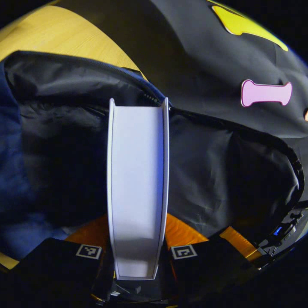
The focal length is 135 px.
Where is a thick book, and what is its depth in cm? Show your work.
Position in the image: (137, 171)
Edge pixels: (107, 190), (167, 190)
Apparent span = 167 - 107 = 60 px
Physical span ≈ 4.2 cm
Depth = focal length · physical span / apparent span = 135 · 4.2 / 60 = 9.4 cm
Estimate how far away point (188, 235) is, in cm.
8.8
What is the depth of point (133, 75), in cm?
12.0
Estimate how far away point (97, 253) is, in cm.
5.9
